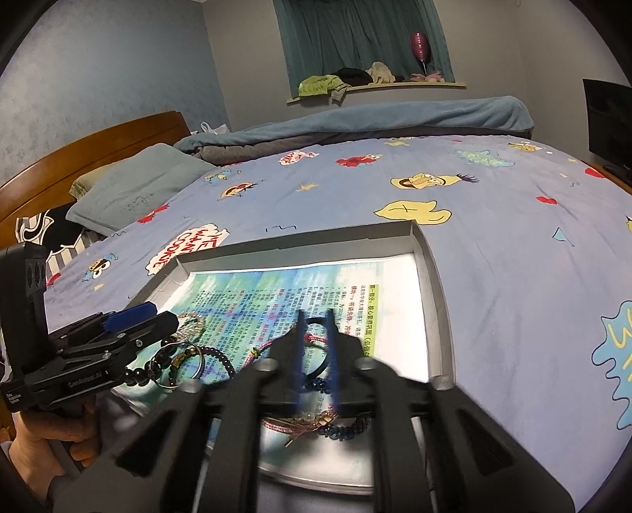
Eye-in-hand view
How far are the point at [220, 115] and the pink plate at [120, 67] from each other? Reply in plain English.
I can't tell, because I don't see any pink plate.
The point at [104, 290] vs the point at [213, 261]: is the first one farther from the camera? (yes/no)
yes
what depth is the point at [263, 304] at
Reply in plain English.
Estimated at 214 mm.
Need depth of the pillow at [138, 186] from the camera. Reply in plain English.
Depth: 775 mm.
